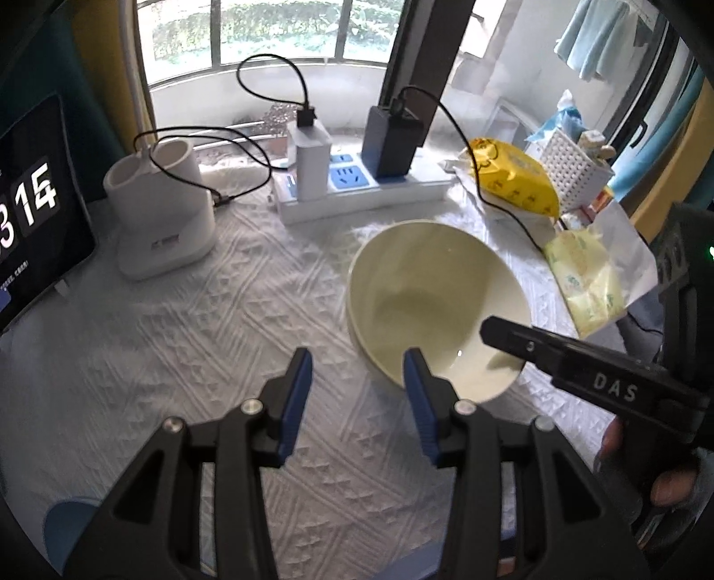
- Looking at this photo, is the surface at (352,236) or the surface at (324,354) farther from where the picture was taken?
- the surface at (352,236)
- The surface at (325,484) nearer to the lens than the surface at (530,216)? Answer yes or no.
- yes
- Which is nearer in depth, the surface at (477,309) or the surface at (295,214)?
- the surface at (477,309)
